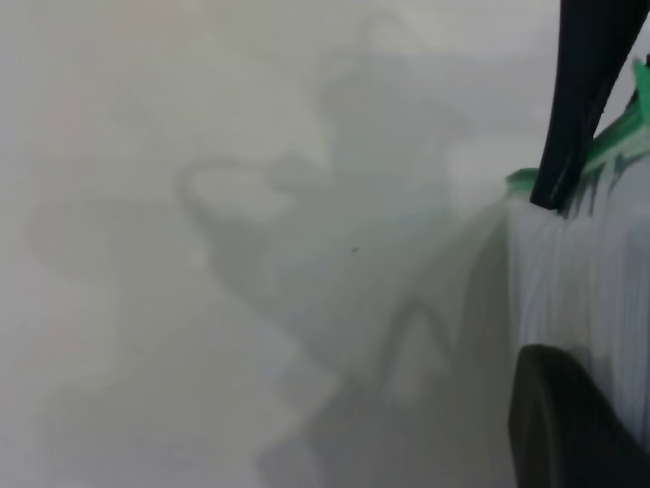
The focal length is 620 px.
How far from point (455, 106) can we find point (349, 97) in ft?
0.20

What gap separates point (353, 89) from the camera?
1.146ft

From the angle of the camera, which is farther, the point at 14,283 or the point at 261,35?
the point at 261,35

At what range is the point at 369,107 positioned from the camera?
0.35m

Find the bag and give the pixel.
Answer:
(589,285)

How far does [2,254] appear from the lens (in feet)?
0.83

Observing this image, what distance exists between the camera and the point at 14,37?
1.062ft

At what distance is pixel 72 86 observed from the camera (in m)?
0.31

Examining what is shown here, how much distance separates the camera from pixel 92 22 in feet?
1.11

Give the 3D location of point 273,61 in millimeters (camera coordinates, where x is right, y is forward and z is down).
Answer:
(-32, 348, -106)

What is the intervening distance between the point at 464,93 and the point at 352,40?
0.236 ft

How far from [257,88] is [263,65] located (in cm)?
1.7

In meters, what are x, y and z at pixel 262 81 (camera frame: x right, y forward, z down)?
(-0.038, 0.339, -0.092)

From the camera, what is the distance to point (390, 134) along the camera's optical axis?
0.34 meters

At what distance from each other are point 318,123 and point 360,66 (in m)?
0.05

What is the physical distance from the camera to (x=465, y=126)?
350mm
